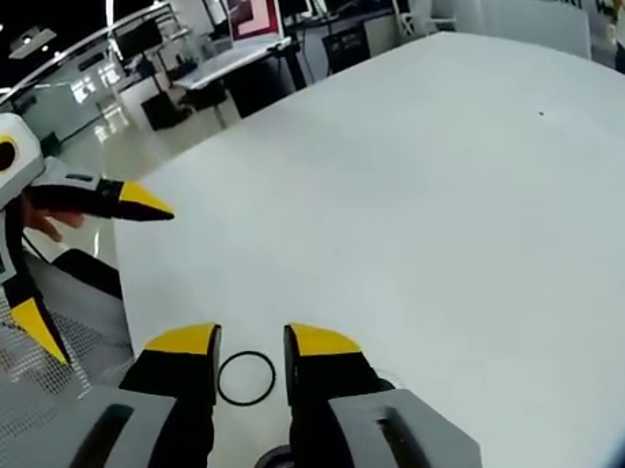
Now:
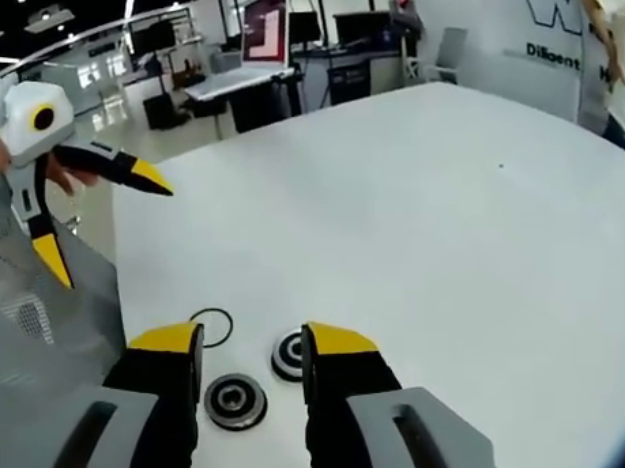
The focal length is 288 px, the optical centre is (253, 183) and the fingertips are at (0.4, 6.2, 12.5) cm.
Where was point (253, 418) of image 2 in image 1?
out of view
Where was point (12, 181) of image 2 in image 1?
out of view
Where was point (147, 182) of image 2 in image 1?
[141, 208]
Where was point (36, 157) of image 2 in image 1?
[4, 204]
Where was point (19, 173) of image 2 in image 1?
out of view
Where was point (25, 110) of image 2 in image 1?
out of view
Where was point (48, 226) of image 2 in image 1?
[28, 288]
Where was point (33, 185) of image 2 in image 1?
[4, 240]
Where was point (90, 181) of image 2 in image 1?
[75, 221]
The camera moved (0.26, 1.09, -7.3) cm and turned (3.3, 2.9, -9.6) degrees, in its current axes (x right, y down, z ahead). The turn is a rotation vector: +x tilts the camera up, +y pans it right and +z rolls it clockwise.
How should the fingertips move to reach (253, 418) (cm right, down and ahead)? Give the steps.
In image 1: out of view, so can't triangulate
Estimated depth ≈ 14.2 cm
Right of the camera ≈ 0.0 cm
Down from the camera ≈ 15.4 cm
Offset = (right, down, depth) - fingertips = (0.0, 15.4, 14.2) - (0.4, 6.2, 12.5) = (-0.4, 9.2, 1.7) cm
Between the fingers? no
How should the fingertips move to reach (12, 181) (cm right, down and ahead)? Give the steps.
In image 1: out of view, so can't triangulate
Estimated depth ≈ 19.9 cm
Right of the camera ≈ -22.3 cm
Down from the camera ≈ -0.2 cm
Offset = (right, down, depth) - fingertips = (-22.3, -0.2, 19.9) - (0.4, 6.2, 12.5) = (-22.7, -6.4, 7.4) cm
Between the fingers? no
